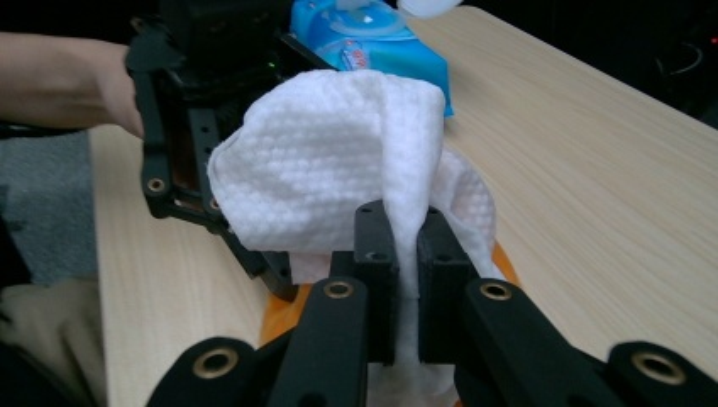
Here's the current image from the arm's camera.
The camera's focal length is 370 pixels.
### Note to self: check how much farther the spot at pixel (276, 63) is from the camera than the white wipe at pixel (331, 170). [millimeters] A rough figure will do.
Around 82 mm.

### Please report the distance between the lens and the spot at pixel (684, 239). [millimeters] A rough figure will do.
Around 293 mm.

### What is the true 3D distance from the white wipe at pixel (331, 170) to the spot at pixel (149, 55)? [millimeters] A rough figure will do.
Around 124 mm.

### Which is farther out, the spot at pixel (690, 139) or the spot at pixel (197, 99)?
The spot at pixel (690, 139).

### how far away is the spot at pixel (149, 55) from the camera in this shot
[millimeters] A rough figure will do.
Around 173 mm.

### Find the depth of the spot at pixel (434, 367). [millimeters] A rough figure will do.
Around 82 mm.

### Guess how far the spot at pixel (602, 36) is from the lens. [millimeters] A rough figure will do.
Around 1441 mm.

### how far is the spot at pixel (276, 63) from the spot at pixel (197, 99) in real life
[millimeters] A rough figure will do.
Around 46 mm.

